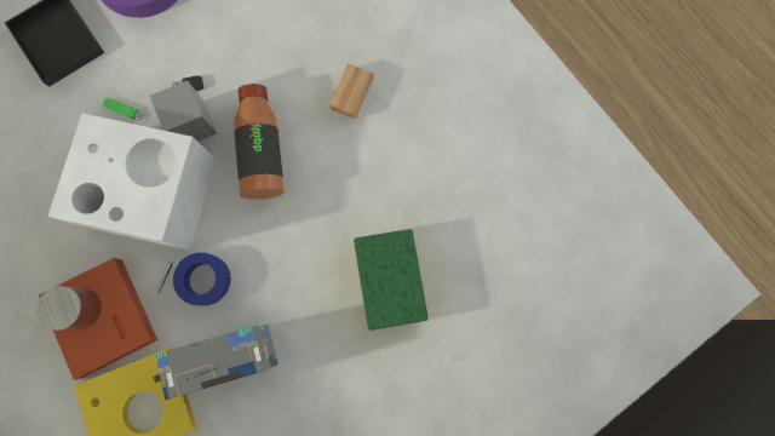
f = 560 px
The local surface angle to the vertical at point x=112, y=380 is 90 deg.
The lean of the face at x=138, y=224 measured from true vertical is 90 deg.
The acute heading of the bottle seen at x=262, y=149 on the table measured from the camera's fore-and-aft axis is 12 deg.
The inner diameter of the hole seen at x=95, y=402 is 9 mm.
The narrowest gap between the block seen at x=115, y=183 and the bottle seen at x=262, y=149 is 27 mm.
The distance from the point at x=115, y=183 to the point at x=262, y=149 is 138 mm.
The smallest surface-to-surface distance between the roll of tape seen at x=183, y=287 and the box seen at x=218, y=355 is 36 mm.
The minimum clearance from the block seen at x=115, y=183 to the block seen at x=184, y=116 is 4 mm.
